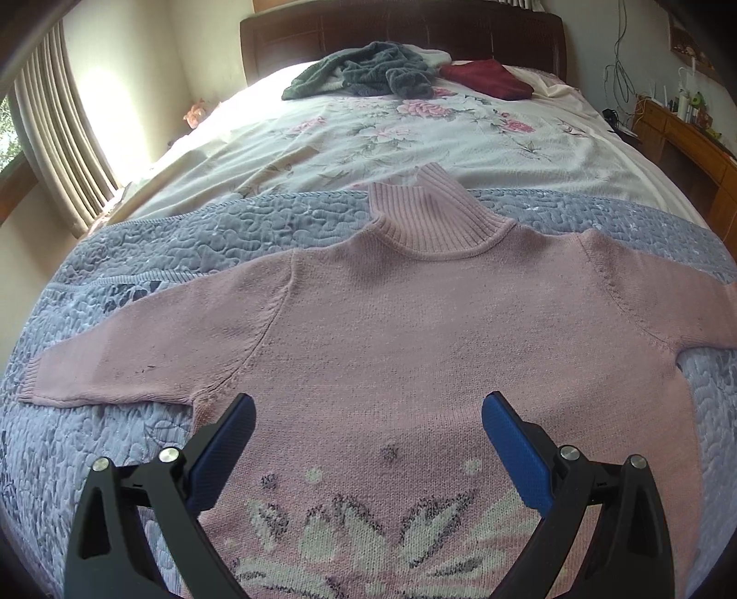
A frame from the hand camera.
What margin of depth does the crumpled grey garment at (368, 74) have over the surface at (540, 296)?
a. 45.3 centimetres
b. 22.6 centimetres
c. 5.6 centimetres
d. 11.2 centimetres
a
Which has the larger distance to the camera, the cream floral bedspread at (414, 134) or the pink sweater at (414, 332)?
a. the cream floral bedspread
b. the pink sweater
a
What depth does the camera see the surface at (239, 242) at?
a. 33.4 centimetres
b. 14.3 centimetres
c. 21.9 centimetres
d. 50.9 centimetres
a
camera distance: the surface at (225, 245) less than the surface at (349, 125)?
a. No
b. Yes
b
At what distance from the camera does the surface at (207, 157) appear?
a. 107.6 centimetres
b. 215.4 centimetres
c. 53.8 centimetres
c
Please tell me the depth of the surface at (426, 129) as seen from the camera.
a. 30.7 centimetres
b. 17.9 centimetres
c. 52.8 centimetres
c
For this image, determine the depth of the surface at (353, 146).
a. 89.1 centimetres
b. 49.4 centimetres
c. 160.7 centimetres
d. 27.4 centimetres
b
